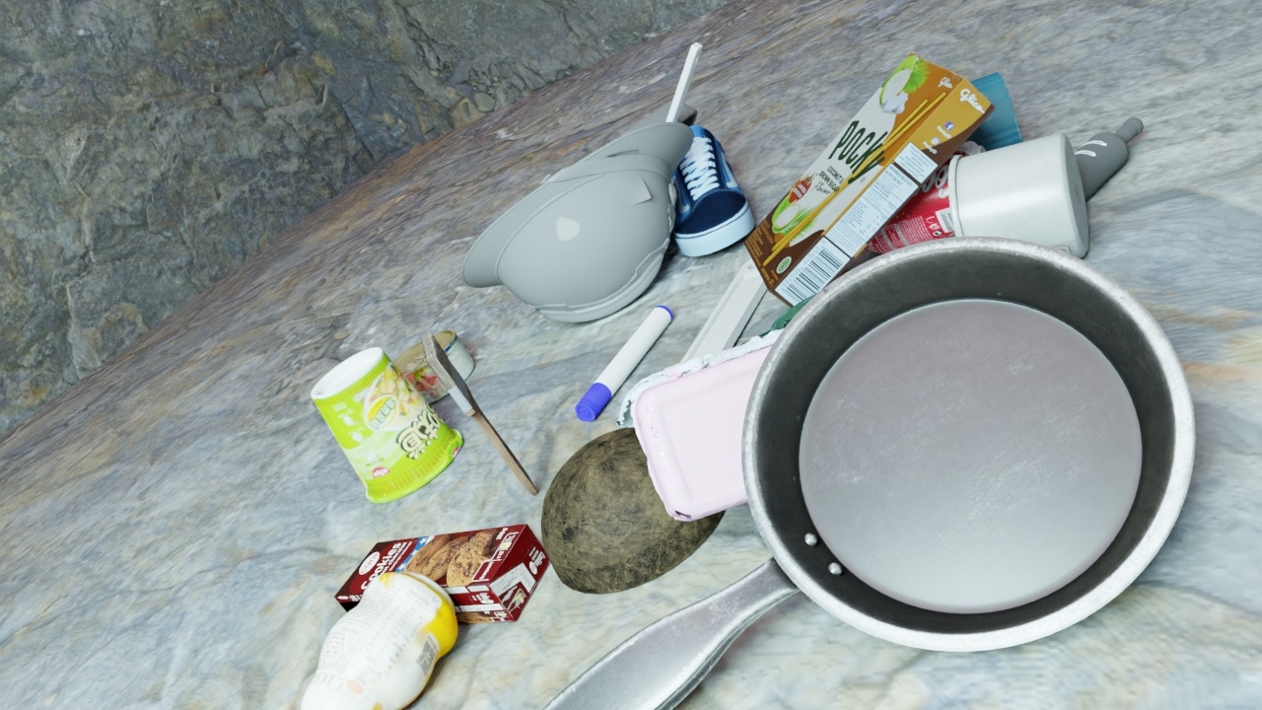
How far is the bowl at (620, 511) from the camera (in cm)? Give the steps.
Edge pixels: (646, 456), (550, 562)
Actual size: about 8.7 cm
Size in the image = sqrt((646 - 550)^2 + (562 - 456)^2) = 143 px
Focal length: about 900 px
Distance from the camera = focal length * actual size / size in the image = 900 * 8.7 / 143 = 54.8 cm
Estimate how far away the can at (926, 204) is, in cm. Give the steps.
Edge pixels: (982, 146), (877, 254)
Actual size: about 11.5 cm
Size in the image = sqrt((982 - 877)^2 + (254 - 146)^2) = 151 px
Distance from the camera = focal length * actual size / size in the image = 900 * 11.5 / 151 = 68.5 cm
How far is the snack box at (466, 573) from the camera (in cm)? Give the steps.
Edge pixels: (339, 589), (545, 570)
Actual size: about 13.5 cm
Size in the image = sqrt((545 - 339)^2 + (589 - 570)^2) = 207 px
Distance from the camera = focal length * actual size / size in the image = 900 * 13.5 / 207 = 58.7 cm
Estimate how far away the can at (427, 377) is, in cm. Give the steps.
Edge pixels: (410, 383), (463, 345)
Actual size: about 6.8 cm
Size in the image = sqrt((463 - 410)^2 + (383 - 345)^2) = 65 px
Distance from the camera = focal length * actual size / size in the image = 900 * 6.8 / 65 = 94.2 cm
